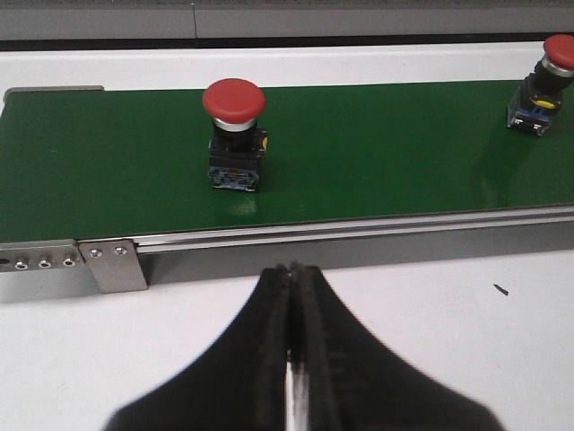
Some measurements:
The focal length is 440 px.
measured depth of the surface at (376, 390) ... 6.4 cm
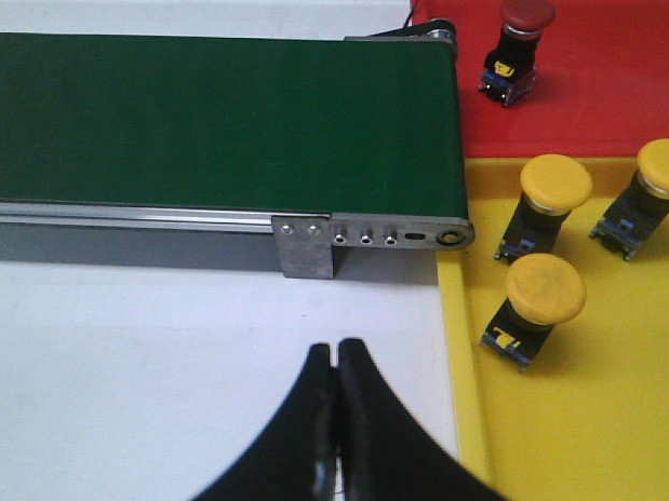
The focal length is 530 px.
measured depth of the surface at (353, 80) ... 35.1 cm
